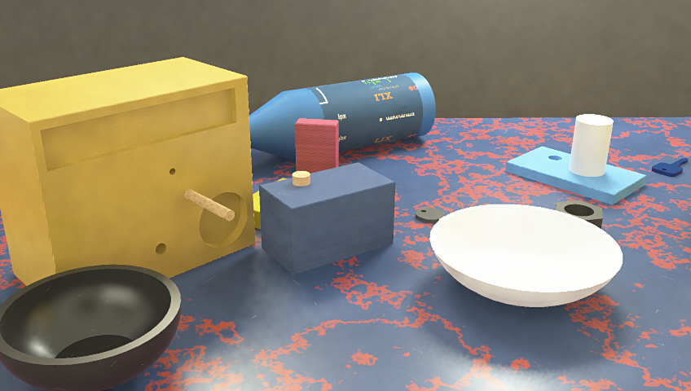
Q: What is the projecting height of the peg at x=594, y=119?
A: around 45 mm
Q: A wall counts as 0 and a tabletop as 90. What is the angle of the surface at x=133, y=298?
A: around 29°
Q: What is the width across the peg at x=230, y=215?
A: around 6 mm
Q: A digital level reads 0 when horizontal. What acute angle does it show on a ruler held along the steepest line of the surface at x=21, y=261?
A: around 90°
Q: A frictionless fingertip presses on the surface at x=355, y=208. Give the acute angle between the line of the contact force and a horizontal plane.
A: around 0°
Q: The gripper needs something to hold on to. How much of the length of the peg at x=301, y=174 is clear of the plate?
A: around 6 mm
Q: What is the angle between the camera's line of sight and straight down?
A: around 66°
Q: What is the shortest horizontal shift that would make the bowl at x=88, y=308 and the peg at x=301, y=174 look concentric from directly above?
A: around 169 mm
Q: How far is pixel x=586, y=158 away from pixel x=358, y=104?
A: around 200 mm
